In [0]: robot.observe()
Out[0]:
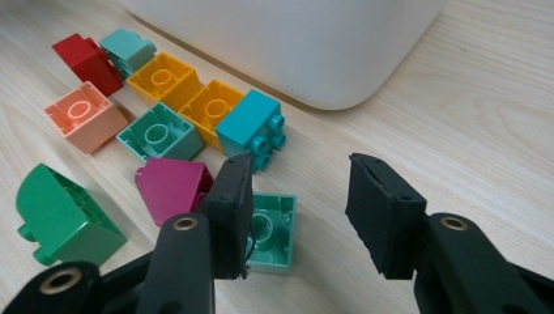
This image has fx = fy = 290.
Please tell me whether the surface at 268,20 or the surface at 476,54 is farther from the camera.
the surface at 476,54

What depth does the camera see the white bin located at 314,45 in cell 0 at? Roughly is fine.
about 132 mm

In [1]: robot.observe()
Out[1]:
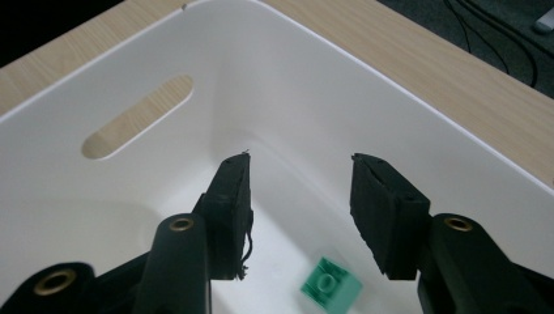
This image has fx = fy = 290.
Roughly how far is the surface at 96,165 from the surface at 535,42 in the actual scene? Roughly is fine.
about 1675 mm

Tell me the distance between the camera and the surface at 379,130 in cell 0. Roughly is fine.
about 170 mm

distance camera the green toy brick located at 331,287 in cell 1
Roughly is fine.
about 223 mm

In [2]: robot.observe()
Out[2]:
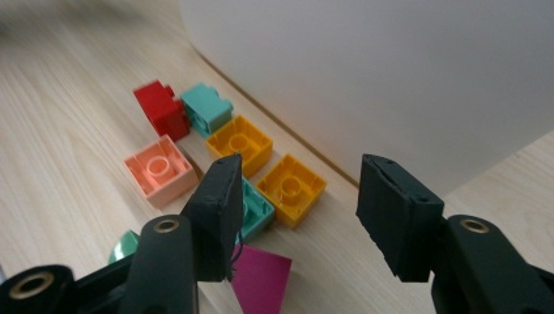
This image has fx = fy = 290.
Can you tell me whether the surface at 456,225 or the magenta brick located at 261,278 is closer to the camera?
the surface at 456,225

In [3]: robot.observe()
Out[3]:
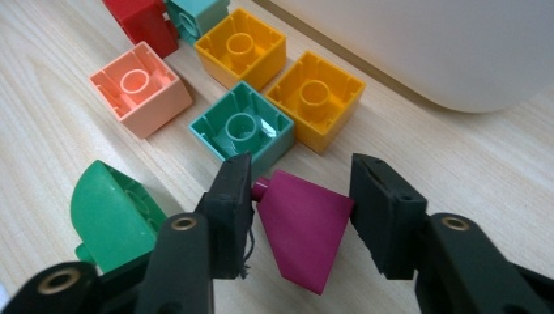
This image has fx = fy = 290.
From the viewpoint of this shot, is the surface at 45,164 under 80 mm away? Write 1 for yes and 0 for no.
0

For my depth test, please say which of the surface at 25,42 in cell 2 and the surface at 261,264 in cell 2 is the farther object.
the surface at 25,42 in cell 2

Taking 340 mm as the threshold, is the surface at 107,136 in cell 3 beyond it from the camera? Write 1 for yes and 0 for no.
0

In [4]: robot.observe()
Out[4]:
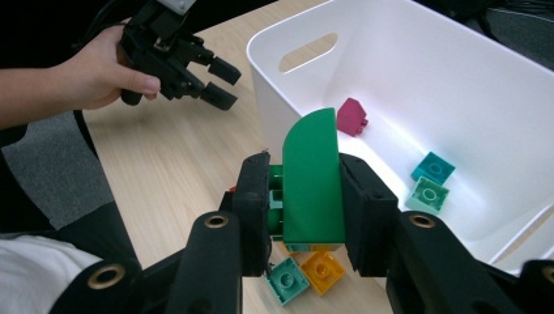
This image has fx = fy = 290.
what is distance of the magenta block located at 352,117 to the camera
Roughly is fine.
about 352 mm

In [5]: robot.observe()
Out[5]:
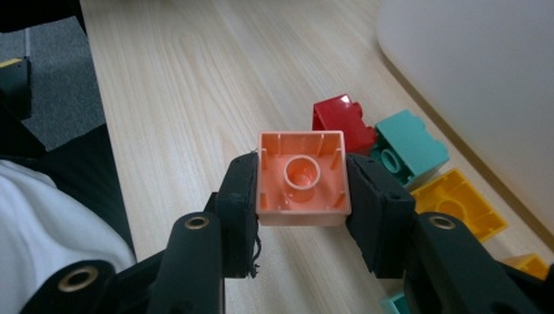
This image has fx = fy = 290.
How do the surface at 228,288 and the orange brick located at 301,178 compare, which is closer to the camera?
the orange brick located at 301,178

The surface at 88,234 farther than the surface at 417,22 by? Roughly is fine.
about 45 mm

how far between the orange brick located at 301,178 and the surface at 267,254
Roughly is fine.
about 55 mm

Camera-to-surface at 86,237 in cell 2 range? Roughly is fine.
about 171 mm

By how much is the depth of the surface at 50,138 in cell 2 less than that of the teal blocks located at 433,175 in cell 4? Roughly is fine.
109 mm

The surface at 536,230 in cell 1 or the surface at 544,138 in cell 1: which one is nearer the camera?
the surface at 536,230 in cell 1

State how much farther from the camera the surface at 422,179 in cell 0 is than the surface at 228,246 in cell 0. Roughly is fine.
about 79 mm

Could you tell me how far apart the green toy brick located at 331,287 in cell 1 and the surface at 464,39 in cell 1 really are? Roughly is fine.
about 1411 mm

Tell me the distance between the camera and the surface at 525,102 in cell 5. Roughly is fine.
about 111 mm

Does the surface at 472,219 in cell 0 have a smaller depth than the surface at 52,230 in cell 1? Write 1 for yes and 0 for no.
1

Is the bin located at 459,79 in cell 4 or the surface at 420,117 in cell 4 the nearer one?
the bin located at 459,79 in cell 4

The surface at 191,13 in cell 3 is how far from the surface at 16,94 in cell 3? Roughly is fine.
about 113 mm

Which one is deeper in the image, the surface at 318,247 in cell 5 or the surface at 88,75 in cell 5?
the surface at 88,75 in cell 5

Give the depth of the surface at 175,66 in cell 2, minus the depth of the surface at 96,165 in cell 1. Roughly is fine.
64 mm

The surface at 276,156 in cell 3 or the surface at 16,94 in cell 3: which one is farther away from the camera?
the surface at 16,94 in cell 3

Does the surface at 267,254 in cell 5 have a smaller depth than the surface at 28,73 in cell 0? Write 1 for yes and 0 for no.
1

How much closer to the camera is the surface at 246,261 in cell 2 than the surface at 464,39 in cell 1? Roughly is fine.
1092 mm

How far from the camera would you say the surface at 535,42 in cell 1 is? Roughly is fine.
about 1212 mm

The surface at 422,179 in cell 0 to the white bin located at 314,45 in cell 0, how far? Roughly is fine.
about 91 mm

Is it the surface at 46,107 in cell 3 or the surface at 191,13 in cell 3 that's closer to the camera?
the surface at 191,13 in cell 3

